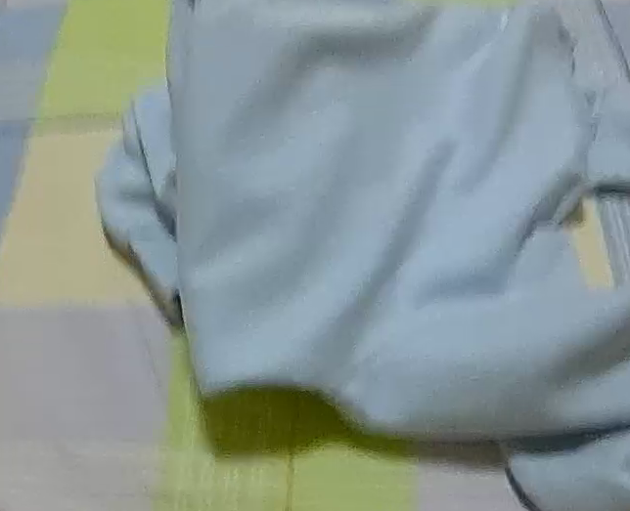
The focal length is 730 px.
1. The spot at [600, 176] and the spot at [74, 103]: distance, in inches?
roughly 16.1 inches
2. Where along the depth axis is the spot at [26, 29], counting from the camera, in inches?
roughly 23.9 inches
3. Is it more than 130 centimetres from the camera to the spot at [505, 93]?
no
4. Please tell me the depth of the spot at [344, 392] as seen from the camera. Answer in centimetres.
roughly 39.9 centimetres
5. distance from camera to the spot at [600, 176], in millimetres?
roughly 516 millimetres
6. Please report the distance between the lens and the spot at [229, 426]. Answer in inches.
roughly 16.3 inches
